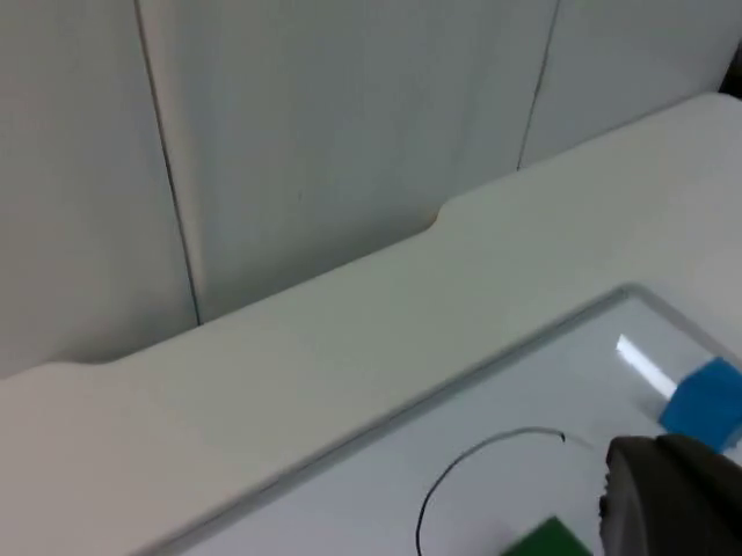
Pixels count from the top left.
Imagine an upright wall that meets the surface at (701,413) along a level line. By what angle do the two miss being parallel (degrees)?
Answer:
3
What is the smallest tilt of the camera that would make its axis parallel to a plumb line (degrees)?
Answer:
49
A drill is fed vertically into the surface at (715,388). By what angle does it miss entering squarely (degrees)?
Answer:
2
